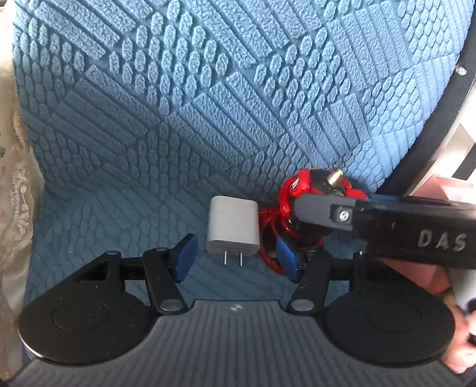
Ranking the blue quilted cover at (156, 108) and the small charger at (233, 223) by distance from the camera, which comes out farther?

the small charger

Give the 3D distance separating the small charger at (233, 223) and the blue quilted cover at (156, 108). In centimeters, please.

~10.8 centimeters

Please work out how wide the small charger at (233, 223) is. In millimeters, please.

~43 millimeters

